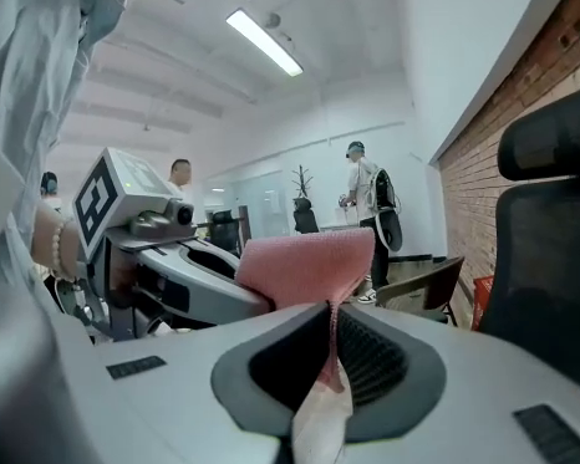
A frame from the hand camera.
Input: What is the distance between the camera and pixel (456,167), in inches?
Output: Roughly 50.9 in
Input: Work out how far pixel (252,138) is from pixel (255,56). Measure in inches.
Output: Roughly 65.4 in
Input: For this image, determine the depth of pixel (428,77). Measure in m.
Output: Roughly 1.040 m
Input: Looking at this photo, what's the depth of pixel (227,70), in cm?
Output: Roughly 247.2 cm
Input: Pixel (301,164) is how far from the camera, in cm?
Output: Roughly 324.5 cm
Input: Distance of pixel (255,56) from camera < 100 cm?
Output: No
